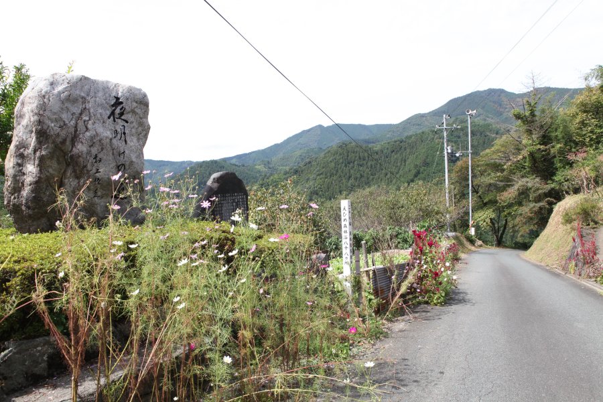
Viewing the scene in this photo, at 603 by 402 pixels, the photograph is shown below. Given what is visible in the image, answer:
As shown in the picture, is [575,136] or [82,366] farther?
[575,136]

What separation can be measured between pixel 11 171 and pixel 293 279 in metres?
5.30

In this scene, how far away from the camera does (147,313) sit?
2.74m

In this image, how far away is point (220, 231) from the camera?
16.0ft

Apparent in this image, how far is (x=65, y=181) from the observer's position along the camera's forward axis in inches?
253

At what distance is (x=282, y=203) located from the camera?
44.2ft

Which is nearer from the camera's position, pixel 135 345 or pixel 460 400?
pixel 135 345

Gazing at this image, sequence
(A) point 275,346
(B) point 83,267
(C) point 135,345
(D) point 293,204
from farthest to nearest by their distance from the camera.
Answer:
(D) point 293,204, (A) point 275,346, (B) point 83,267, (C) point 135,345

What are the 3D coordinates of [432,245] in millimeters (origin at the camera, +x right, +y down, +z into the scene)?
(3031, 1031, 8625)

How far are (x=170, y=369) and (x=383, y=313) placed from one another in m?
4.65

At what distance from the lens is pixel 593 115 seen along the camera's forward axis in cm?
2770

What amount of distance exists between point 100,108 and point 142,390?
5.50m

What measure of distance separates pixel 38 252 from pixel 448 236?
23.8 m

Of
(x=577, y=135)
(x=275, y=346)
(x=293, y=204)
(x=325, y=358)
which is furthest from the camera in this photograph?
(x=577, y=135)

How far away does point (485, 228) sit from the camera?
44438 millimetres

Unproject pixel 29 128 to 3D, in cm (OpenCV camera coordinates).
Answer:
(-444, -118, 609)

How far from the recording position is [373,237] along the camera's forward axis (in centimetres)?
1820

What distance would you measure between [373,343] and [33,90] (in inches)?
267

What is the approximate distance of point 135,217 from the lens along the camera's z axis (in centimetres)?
711

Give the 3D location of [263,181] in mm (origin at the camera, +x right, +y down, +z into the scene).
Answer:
(-5567, -2906, 54812)

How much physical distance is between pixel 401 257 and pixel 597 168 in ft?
53.6

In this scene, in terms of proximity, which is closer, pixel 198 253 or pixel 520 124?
pixel 198 253

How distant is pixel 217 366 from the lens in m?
2.77
